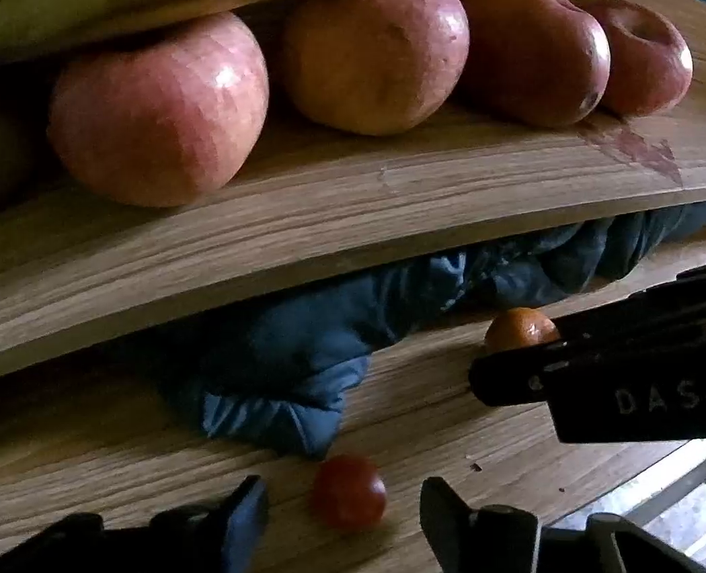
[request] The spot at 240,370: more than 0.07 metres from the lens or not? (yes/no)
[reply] Yes.
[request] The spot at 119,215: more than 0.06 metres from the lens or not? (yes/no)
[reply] Yes.
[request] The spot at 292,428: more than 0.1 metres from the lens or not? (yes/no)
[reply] Yes.
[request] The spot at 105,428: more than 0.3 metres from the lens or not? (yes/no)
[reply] No.
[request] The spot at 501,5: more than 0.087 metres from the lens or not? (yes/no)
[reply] Yes.
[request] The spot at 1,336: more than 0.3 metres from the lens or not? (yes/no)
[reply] No.
